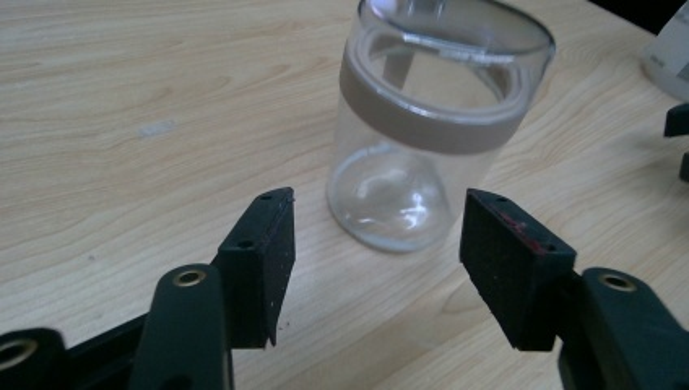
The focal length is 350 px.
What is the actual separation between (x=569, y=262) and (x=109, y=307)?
0.581 feet

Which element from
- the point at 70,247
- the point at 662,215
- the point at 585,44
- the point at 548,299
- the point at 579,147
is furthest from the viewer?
the point at 585,44

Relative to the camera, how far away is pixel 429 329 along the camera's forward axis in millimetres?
169

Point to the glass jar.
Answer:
(431, 137)

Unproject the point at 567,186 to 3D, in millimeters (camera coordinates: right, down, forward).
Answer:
(156, -7, 245)

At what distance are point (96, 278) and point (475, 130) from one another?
0.181 m

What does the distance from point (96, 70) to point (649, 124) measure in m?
0.453

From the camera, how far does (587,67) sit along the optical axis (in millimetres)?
360

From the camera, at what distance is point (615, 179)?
25.6cm

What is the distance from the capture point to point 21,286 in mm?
157

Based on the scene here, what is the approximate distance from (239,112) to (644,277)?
0.274 metres

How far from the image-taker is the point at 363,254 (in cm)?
19.0

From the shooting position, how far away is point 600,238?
219 millimetres

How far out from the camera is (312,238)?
0.631 ft

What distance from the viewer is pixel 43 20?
11.15 inches

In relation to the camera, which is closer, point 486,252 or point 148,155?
point 486,252

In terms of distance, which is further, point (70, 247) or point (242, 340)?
point (70, 247)

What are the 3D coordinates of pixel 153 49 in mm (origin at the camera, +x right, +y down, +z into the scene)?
(-153, -117, 280)
